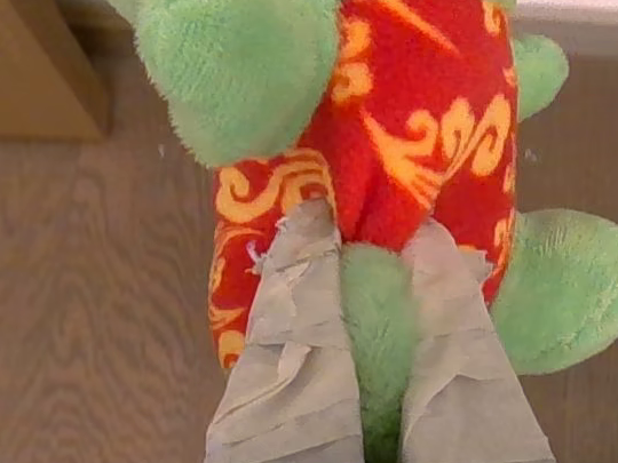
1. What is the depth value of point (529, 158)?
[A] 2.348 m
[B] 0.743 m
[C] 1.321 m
B
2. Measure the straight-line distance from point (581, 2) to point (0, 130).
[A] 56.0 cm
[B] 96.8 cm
A
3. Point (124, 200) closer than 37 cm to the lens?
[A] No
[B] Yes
A
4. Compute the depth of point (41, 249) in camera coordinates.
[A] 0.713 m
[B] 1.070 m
A
